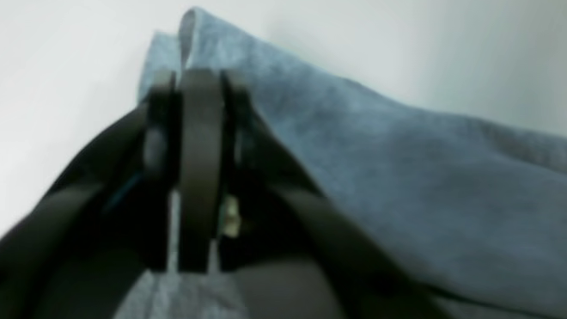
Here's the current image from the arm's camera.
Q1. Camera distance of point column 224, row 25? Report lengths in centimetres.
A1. Close to 20.6cm.

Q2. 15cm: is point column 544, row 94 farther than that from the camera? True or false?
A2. True.

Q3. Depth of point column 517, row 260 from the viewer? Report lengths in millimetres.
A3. Maybe 210mm.

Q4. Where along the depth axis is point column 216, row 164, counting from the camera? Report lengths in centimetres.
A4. It's 9.3cm away.

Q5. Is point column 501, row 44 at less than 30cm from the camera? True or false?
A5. True.

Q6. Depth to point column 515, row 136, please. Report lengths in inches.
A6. Its depth is about 9.1in.

